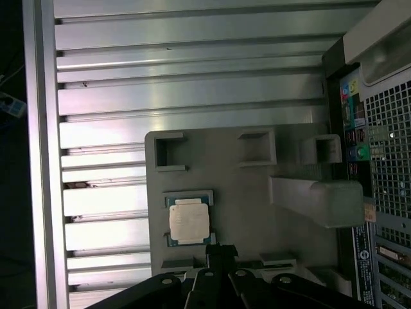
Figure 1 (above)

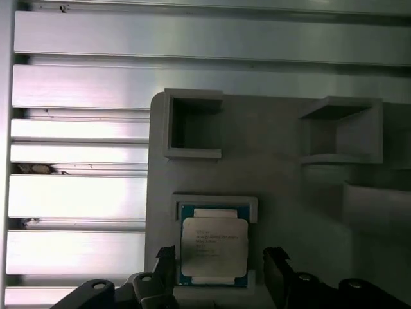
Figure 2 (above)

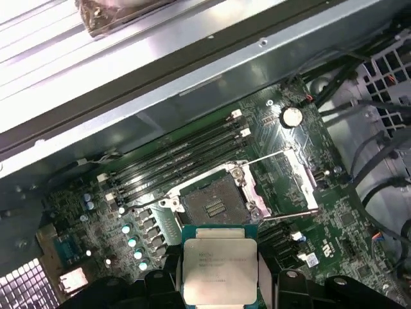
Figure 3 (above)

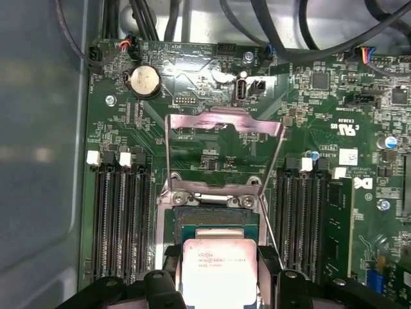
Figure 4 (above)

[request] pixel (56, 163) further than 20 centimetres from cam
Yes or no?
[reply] No
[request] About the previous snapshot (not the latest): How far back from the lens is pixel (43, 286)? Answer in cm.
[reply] 22.0
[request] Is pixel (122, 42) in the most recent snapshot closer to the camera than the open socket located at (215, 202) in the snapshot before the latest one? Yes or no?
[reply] Yes
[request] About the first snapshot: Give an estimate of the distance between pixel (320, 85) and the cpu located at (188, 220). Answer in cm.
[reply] 22.5
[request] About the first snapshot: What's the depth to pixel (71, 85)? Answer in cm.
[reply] 30.4
